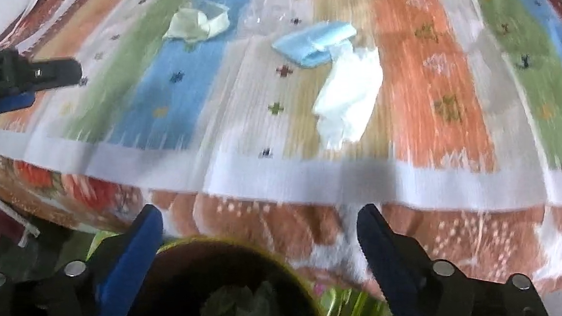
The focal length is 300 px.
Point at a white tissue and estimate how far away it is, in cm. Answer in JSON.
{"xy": [345, 101], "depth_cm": 28.5}
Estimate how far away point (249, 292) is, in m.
0.430
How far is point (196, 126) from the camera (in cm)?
32.6
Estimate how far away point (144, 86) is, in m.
0.392
